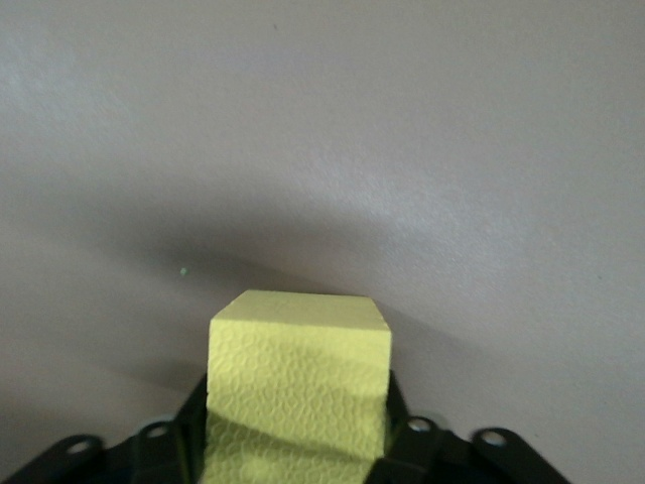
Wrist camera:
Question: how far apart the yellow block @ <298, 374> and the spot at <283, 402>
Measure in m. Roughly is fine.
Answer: ~0.01 metres

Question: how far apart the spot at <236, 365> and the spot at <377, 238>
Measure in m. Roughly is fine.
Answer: ~0.09 metres

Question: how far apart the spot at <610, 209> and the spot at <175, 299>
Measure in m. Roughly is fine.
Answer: ~0.21 metres

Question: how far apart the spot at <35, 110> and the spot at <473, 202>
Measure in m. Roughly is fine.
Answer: ~0.21 metres

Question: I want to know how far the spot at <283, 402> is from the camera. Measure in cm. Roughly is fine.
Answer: ~12 centimetres

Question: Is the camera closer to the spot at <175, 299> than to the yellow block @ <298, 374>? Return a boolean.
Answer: false

